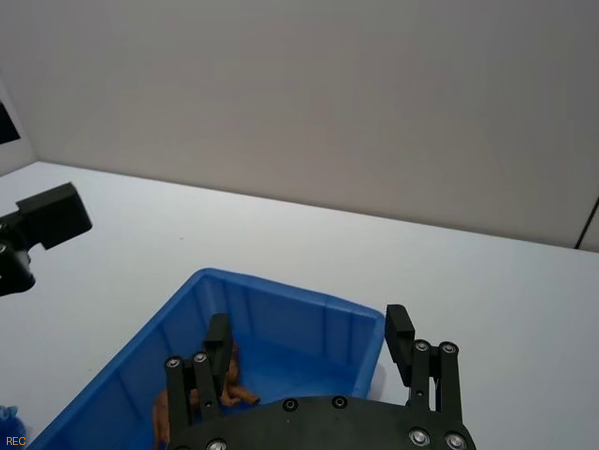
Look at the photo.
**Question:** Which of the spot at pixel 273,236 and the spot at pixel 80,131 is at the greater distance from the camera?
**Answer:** spot at pixel 80,131

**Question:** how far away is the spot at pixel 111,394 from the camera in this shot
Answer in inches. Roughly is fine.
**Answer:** 10

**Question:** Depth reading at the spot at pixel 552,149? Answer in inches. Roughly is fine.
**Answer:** 17

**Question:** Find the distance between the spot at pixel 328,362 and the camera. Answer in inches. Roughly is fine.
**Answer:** 13

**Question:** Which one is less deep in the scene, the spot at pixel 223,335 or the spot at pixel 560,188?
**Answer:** spot at pixel 223,335

